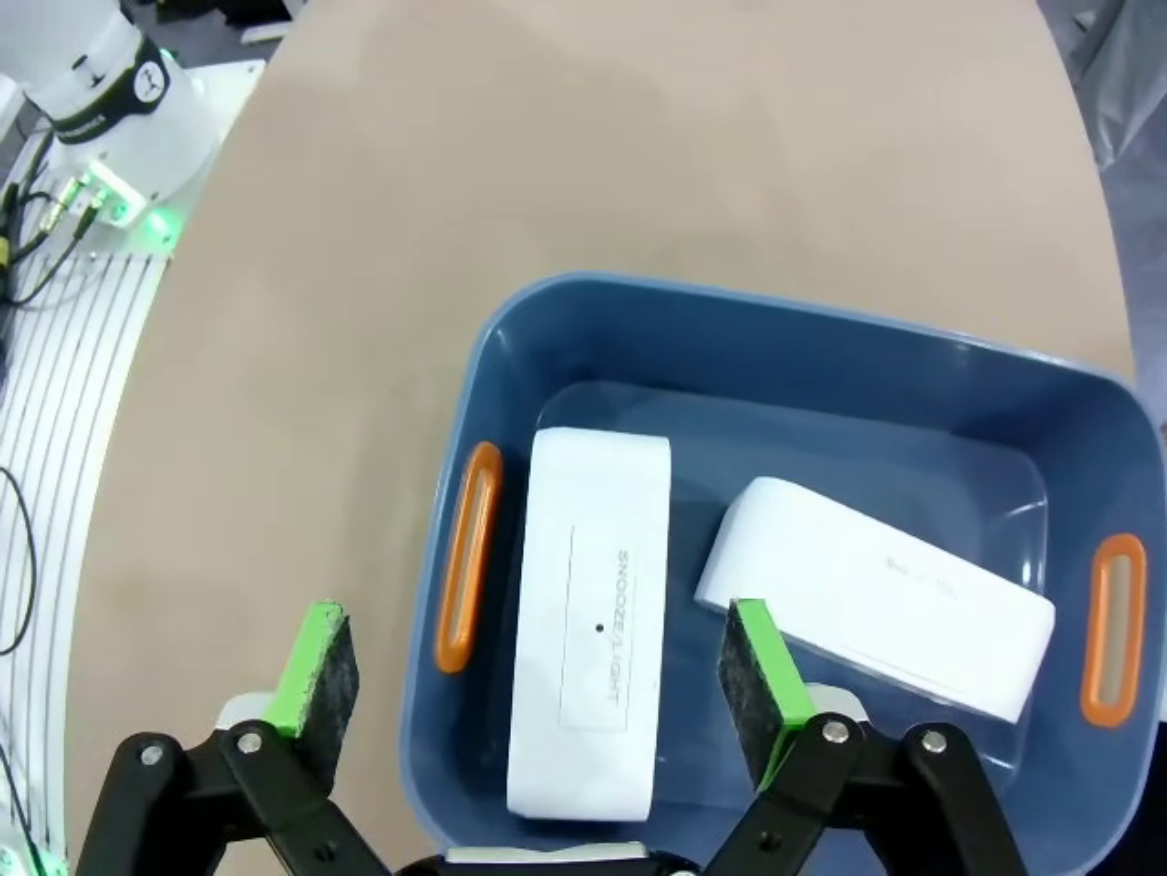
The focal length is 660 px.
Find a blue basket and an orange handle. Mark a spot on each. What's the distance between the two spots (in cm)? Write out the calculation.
Blue basket: at (1011, 457), depth ≈ 28.5 cm
Orange handle: at (480, 491), depth ≈ 22.8 cm
Gap across the image ≈ 25.1 cm
Depth gap = 28.5 - 22.8 = 5.7 cm
Total distance = sqrt(gap across the image^2 + depth gap^2) = sqrt(25.1^2 + 5.7^2) = 25.7 cm
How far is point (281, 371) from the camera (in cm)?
32.6
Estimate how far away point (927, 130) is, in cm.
34.6
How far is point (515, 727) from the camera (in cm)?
19.8
